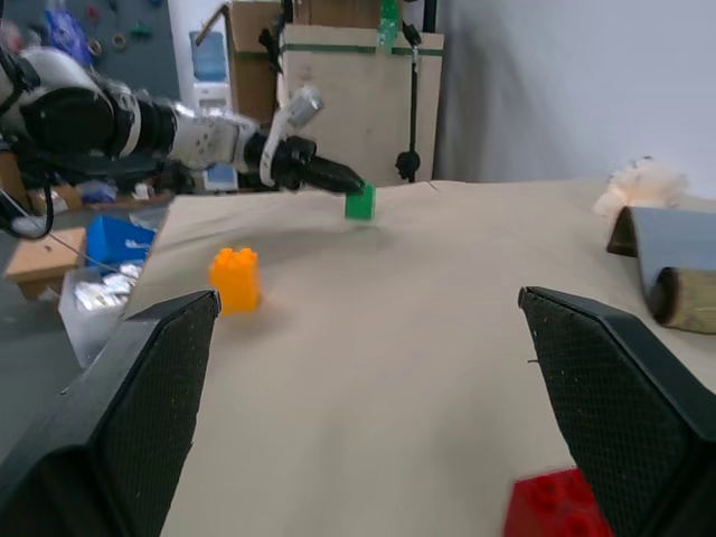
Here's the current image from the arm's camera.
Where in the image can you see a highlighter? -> no highlighter in view
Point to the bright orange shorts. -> not visible
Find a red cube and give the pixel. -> 554,509
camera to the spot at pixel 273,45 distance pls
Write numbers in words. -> one hundred nine centimetres
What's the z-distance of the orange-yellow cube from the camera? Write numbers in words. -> thirty-three centimetres
